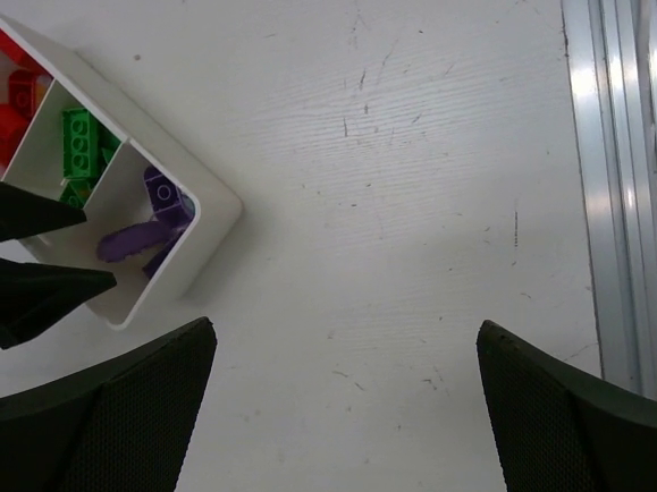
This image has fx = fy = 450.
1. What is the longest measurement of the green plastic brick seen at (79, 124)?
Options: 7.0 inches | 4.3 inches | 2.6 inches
2.6 inches
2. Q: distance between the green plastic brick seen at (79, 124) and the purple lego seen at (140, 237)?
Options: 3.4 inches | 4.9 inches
4.9 inches
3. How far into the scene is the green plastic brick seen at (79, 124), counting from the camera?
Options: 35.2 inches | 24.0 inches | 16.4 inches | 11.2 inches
16.4 inches
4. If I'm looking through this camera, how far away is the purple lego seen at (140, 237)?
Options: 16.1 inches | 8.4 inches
16.1 inches
